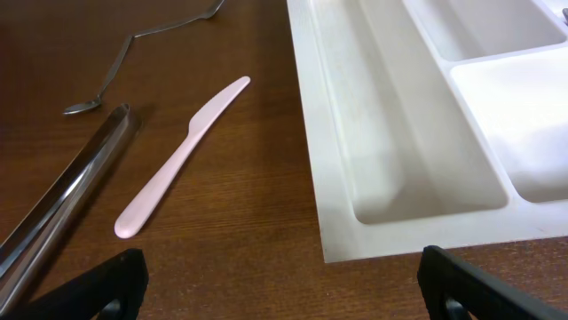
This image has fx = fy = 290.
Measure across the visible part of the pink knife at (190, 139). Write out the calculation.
Actual size: about 16.4 cm
Edge pixels: (119, 236), (233, 82)
Size in the image = sqrt((233 - 119)^2 + (236 - 82)^2) = 192 px
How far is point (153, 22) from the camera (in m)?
0.365
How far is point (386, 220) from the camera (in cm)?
18.8
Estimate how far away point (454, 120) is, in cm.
17.8
